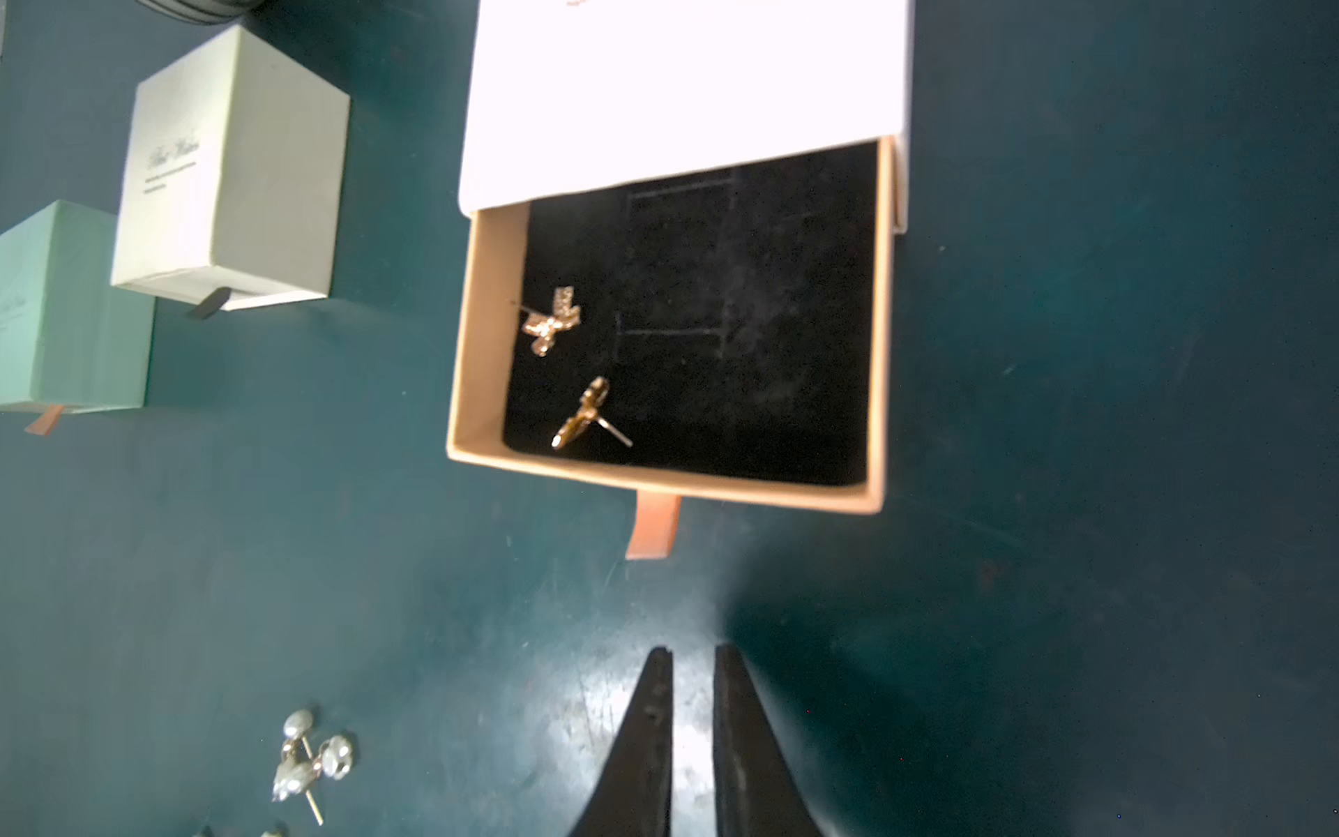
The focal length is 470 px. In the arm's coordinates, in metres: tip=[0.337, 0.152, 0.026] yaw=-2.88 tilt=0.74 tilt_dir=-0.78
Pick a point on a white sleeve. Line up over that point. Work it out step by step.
White sleeve: at (689, 95)
Where the gripper would land: (727, 655)
Gap right in the picture ~ 0.008 m, ignoring height (the point only appears left of the landing spot because of the viewpoint)
Gap up in the picture ~ 0.103 m
Picture right, in the arm's axes = (cos(yaw), sin(yaw)) = (cos(-2.88), sin(-2.88)) = (-0.966, -0.259)
Picture up, in the arm's axes = (-sin(yaw), cos(yaw)) = (0.259, -0.966)
Move = gap right * picture right + gap up * picture up = 0.008 * (-0.966, -0.259) + 0.103 * (0.259, -0.966) = (0.019, -0.102) m
Target = tip + move = (0.337, 0.152) + (0.019, -0.102) = (0.356, 0.050) m
Length of the move = sqrt(0.019**2 + (-0.102)**2) = 0.104 m
Lined up to begin with (within 0.02 m)? 0.104 >= 0.02, so no
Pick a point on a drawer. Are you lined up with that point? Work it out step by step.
Drawer: at (464, 377)
Where the gripper would land: (727, 655)
Gap right in the picture ~ -0.049 m
Gap up in the picture ~ 0.060 m
Picture right, in the arm's axes = (cos(yaw), sin(yaw)) = (cos(-2.88), sin(-2.88)) = (-0.966, -0.259)
Picture up, in the arm's axes = (-sin(yaw), cos(yaw)) = (0.259, -0.966)
Move = gap right * picture right + gap up * picture up = -0.049 * (-0.966, -0.259) + 0.060 * (0.259, -0.966) = (0.063, -0.045) m
Target = tip + move = (0.337, 0.152) + (0.063, -0.045) = (0.400, 0.107) m
Length of the move = sqrt(0.063**2 + (-0.045)**2) = 0.077 m
Lined up (within 0.02 m)? 0.077 >= 0.02, so no
